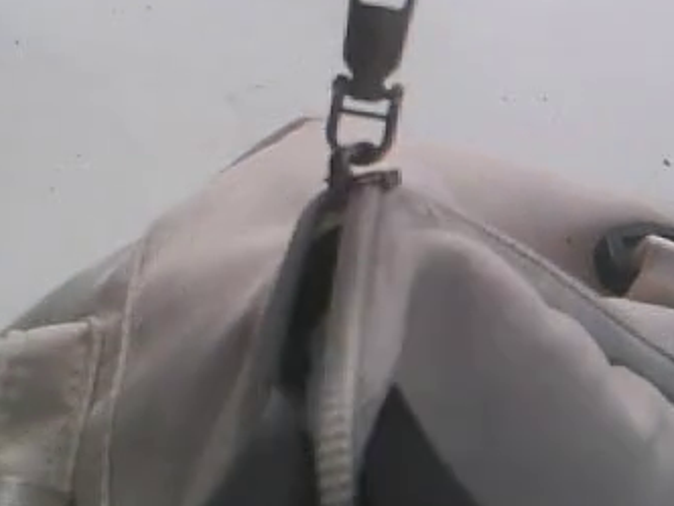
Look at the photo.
In this image, the depth of pixel x=165, y=19 is roughly 18.1in.
Seen from the camera, pixel x=662, y=31 lies at a depth of 24.1in.
Along the camera's viewing axis, pixel x=153, y=66 is 17.4in out.
A straight line from pixel x=143, y=206 to pixel x=80, y=35 would be 3.5in long.
